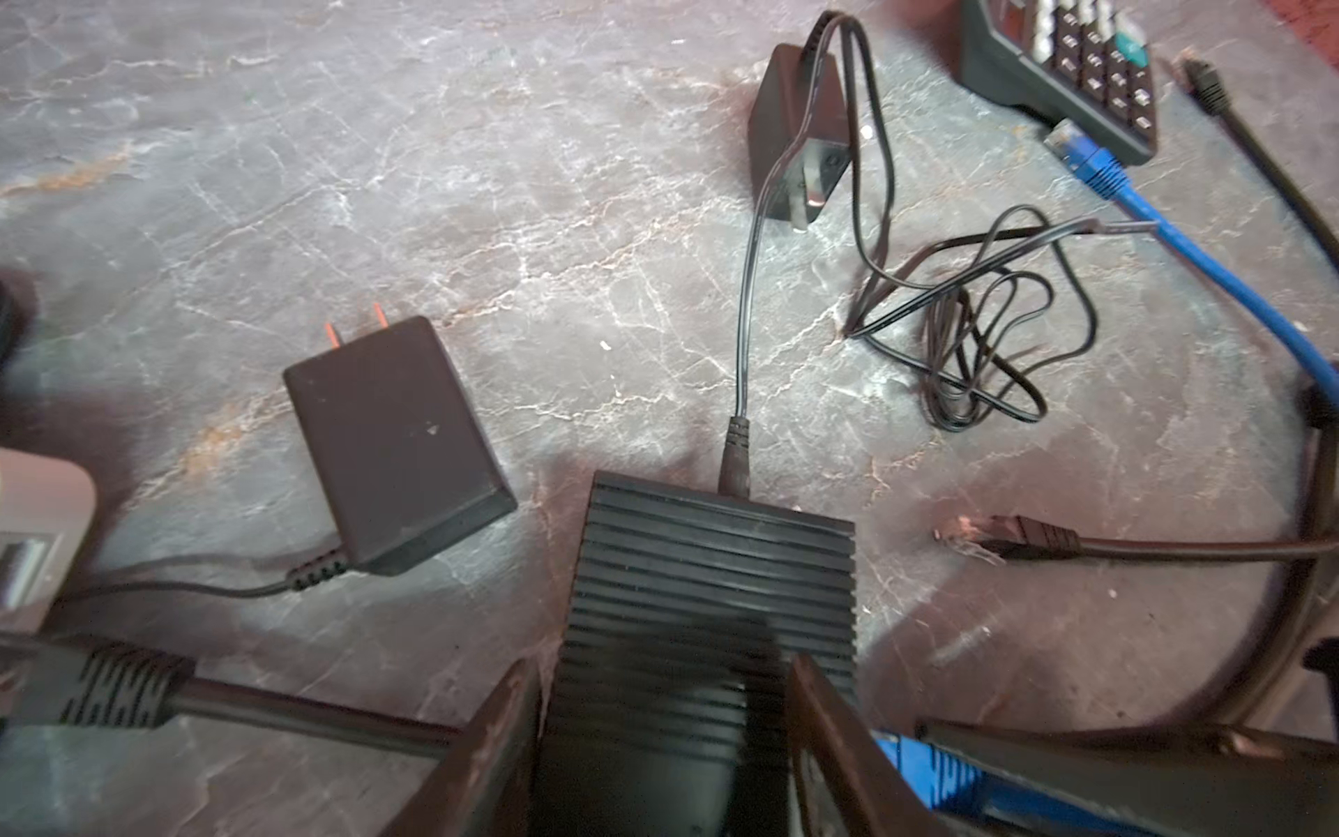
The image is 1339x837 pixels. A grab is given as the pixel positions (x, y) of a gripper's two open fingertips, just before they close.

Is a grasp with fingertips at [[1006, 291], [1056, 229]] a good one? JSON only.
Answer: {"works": false, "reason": "too_narrow"}

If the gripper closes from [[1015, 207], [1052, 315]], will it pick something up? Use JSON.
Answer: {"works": true}

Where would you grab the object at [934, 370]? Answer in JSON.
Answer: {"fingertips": [[1006, 226], [1035, 301]]}

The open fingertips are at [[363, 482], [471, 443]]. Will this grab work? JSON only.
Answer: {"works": false, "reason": "too_narrow"}

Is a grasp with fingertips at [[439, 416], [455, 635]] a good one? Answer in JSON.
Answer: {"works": false, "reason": "finger_hits_object"}

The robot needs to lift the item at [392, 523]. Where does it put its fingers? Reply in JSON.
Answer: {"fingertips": [[299, 512], [518, 409]]}

